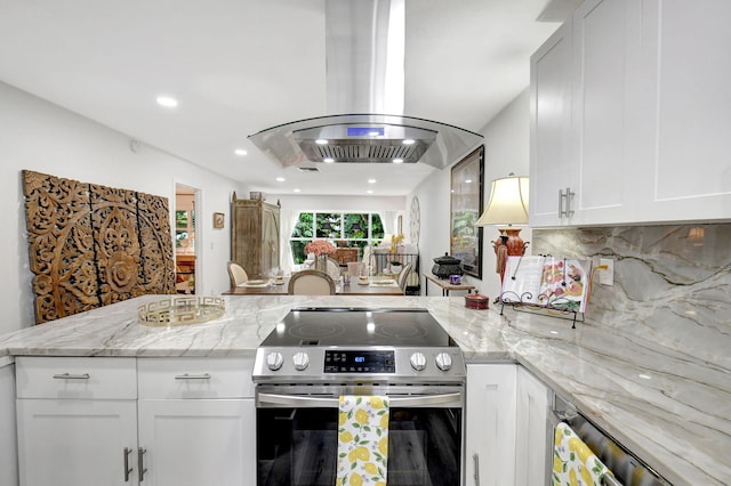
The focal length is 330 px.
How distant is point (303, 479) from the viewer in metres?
1.20

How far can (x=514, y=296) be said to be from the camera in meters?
1.70

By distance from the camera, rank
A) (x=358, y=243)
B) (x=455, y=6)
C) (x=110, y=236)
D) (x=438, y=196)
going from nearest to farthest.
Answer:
(x=455, y=6), (x=110, y=236), (x=438, y=196), (x=358, y=243)

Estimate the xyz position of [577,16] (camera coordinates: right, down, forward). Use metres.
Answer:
(0.81, -0.87, 1.25)

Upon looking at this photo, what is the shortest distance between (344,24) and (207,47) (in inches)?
36.4

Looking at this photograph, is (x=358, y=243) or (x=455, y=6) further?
(x=358, y=243)

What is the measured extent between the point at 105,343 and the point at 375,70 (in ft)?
5.14

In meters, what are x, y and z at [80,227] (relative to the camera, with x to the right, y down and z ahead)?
(-2.33, -0.13, 2.68)

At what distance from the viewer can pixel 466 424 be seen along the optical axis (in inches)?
47.3

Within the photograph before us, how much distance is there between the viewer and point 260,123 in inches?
120

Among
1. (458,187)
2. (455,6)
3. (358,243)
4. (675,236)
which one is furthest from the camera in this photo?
(358,243)

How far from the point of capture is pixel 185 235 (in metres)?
7.51

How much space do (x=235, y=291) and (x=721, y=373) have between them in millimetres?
3448

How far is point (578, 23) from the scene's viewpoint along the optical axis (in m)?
1.25

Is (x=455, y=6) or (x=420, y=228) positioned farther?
(x=420, y=228)

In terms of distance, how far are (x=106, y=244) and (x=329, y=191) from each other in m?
4.97

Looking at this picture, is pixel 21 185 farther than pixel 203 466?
Yes

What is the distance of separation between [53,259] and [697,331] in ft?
12.2

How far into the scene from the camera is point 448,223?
4277mm

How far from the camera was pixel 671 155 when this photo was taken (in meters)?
0.87

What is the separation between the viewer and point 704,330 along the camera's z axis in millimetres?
1058

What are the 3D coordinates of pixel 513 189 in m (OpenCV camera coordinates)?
(0.83, -0.30, 1.84)

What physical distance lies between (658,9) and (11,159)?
355cm
